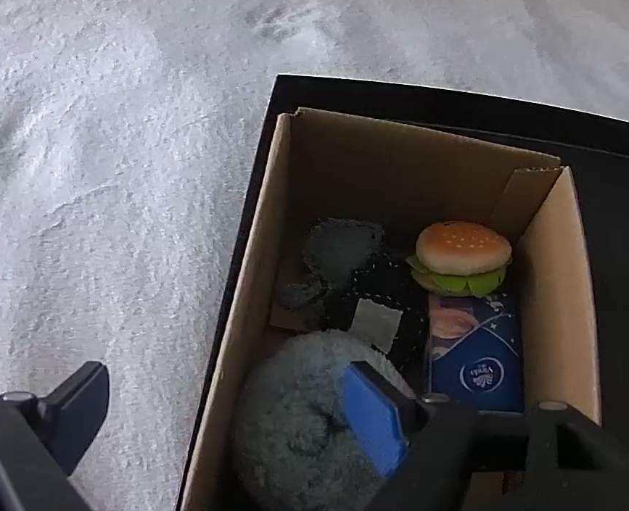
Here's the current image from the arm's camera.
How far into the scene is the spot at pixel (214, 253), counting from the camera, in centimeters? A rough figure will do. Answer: 33
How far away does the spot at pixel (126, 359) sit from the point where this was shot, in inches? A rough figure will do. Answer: 11
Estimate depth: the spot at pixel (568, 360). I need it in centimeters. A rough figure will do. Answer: 22
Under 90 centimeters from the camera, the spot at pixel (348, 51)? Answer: Yes
